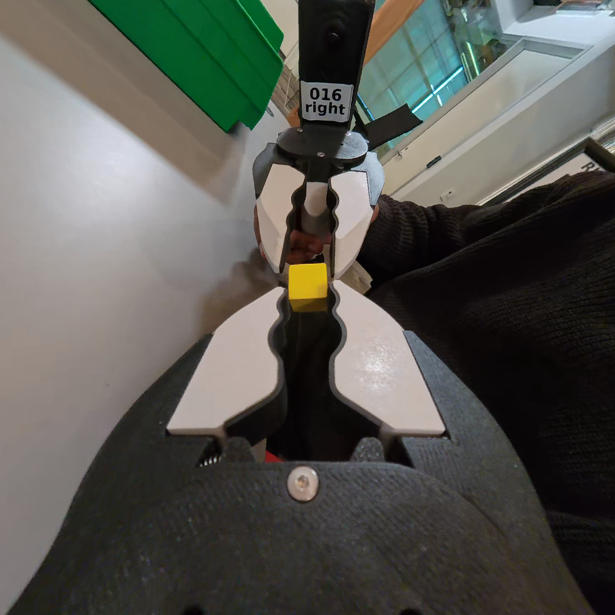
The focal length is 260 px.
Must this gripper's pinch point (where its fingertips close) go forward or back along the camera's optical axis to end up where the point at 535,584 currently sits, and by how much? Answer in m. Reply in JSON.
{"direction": "back", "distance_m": 0.105}

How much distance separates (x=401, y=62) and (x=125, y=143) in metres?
6.08

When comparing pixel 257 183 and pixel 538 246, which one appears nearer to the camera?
pixel 257 183

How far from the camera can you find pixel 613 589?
154mm

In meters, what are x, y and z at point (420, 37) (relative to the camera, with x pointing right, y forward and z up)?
(1.827, 4.187, 4.384)

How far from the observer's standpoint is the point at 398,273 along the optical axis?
41.0cm

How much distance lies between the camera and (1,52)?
0.15 meters

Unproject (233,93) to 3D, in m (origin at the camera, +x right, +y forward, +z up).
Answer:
(-0.084, 0.293, 0.244)

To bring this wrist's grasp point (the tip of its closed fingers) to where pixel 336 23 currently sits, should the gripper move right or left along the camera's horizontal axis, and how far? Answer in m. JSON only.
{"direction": "right", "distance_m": 0.019}

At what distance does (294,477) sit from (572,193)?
0.37m

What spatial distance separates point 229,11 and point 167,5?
0.190 feet

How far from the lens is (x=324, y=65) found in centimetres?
17.8

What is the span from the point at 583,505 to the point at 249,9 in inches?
25.79

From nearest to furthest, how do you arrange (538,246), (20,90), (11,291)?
(11,291) → (20,90) → (538,246)

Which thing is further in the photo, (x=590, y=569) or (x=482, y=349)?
(x=482, y=349)

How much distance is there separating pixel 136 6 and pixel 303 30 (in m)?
0.21

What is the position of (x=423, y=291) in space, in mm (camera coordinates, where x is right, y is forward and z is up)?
(147, 327, 21)

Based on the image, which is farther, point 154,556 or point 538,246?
point 538,246

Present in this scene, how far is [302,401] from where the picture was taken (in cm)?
27.8

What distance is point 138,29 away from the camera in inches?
9.98

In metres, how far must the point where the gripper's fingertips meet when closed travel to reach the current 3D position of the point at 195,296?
0.09

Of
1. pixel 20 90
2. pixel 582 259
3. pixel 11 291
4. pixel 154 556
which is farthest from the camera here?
pixel 582 259

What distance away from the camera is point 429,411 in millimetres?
67

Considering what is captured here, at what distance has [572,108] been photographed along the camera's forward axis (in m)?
2.26

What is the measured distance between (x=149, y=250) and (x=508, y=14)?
4.86 m

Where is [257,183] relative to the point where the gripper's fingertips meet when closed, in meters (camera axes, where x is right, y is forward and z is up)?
(-0.034, 0.034, 0.075)

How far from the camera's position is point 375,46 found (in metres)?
2.14
